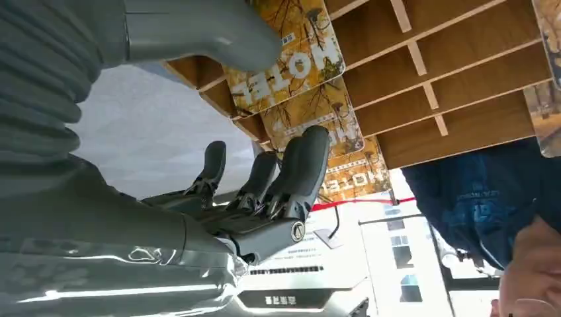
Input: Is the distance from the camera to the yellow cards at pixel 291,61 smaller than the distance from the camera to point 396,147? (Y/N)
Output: Y
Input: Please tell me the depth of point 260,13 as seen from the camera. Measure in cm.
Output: 11.9
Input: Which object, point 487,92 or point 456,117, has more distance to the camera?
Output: point 456,117
